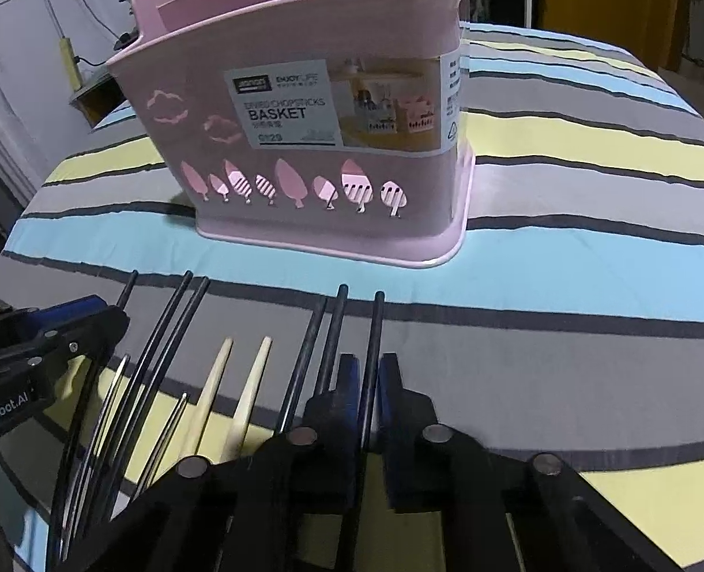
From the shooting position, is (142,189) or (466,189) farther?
(142,189)

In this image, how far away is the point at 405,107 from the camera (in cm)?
9.2

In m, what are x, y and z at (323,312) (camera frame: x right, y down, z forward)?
(-0.011, 0.011, 0.142)

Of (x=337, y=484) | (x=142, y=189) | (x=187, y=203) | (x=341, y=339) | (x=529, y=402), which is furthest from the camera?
(x=142, y=189)

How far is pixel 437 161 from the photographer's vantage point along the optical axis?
0.357ft

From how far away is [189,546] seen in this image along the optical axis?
0.047 metres

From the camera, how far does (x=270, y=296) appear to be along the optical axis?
15.1 cm

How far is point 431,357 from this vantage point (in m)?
0.123

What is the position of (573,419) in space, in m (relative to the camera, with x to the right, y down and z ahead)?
(0.075, 0.046, 0.097)

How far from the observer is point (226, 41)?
0.276 ft

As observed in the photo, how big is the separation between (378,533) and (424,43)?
0.468ft

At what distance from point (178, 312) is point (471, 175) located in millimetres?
162

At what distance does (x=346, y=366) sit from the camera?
0.367ft

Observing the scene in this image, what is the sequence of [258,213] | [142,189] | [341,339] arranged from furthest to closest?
[142,189] > [258,213] > [341,339]

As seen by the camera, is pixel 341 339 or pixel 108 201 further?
pixel 108 201

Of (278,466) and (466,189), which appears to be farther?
(466,189)

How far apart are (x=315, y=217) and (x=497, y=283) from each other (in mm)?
80

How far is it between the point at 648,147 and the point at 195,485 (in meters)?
0.277

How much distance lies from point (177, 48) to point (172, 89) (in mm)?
21

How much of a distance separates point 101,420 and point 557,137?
0.292 m

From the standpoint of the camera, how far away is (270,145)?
0.120m

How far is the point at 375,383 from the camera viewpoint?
12.2cm

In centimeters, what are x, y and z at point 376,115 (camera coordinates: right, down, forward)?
(0.7, -5.1, 9.7)
